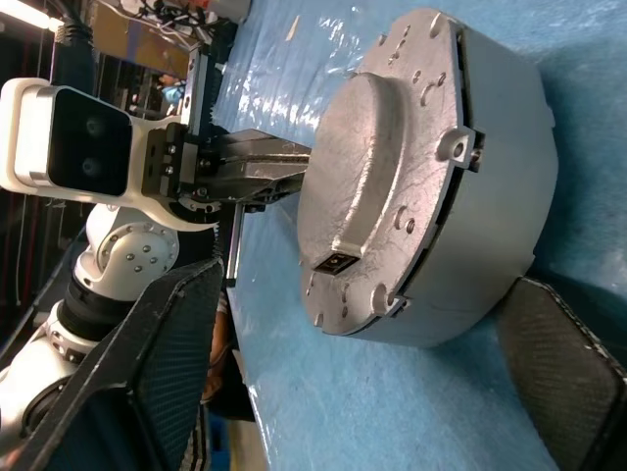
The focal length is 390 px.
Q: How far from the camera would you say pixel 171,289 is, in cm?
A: 7.6 centimeters
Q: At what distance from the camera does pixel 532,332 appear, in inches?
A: 3.1 inches
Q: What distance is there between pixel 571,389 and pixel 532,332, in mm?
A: 13 millimeters
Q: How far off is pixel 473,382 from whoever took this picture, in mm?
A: 102 millimeters
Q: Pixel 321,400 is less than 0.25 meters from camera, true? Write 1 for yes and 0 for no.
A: 1
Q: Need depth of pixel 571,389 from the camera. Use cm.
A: 6.7 centimeters
